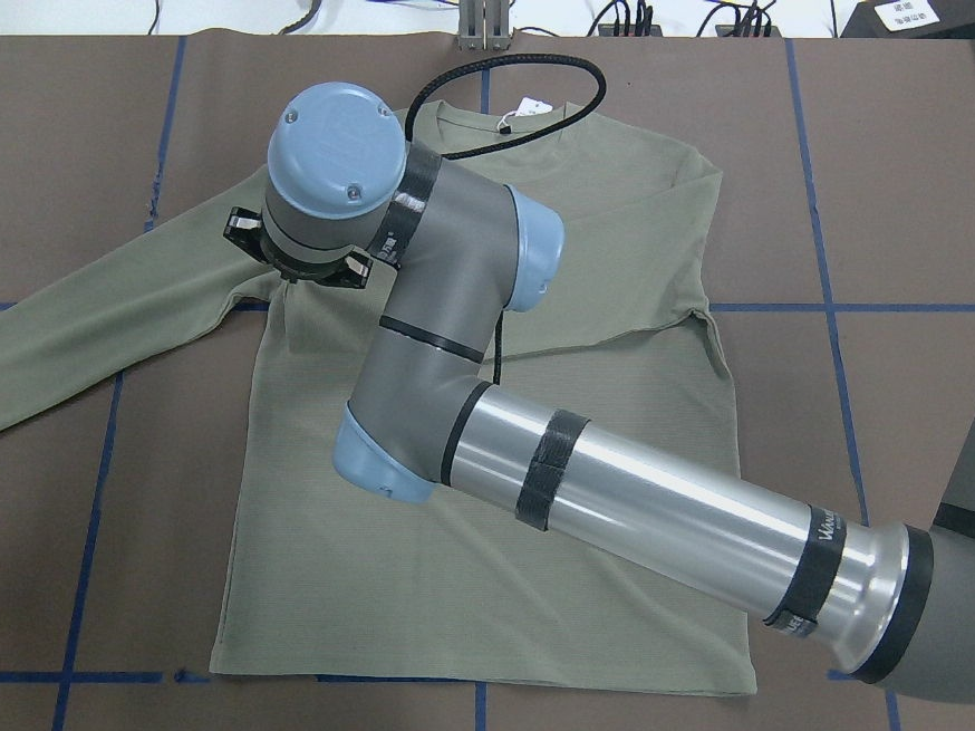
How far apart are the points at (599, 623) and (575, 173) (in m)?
0.54
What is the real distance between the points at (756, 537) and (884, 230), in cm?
64.4
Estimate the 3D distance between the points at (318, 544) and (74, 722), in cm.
27.4
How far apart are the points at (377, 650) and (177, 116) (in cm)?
70.2
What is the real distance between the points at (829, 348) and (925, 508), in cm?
19.9
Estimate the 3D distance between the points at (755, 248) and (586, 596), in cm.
46.2
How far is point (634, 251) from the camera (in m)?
0.92
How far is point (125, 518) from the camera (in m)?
0.81
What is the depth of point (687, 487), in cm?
46.6
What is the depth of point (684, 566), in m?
0.47
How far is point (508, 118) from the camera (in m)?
0.99
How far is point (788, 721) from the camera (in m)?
0.74
